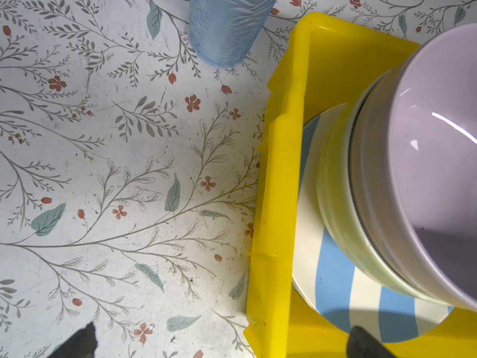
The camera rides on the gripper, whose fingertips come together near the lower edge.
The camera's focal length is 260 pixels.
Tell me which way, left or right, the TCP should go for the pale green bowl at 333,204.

right

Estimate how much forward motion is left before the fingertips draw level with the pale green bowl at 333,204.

8.5cm

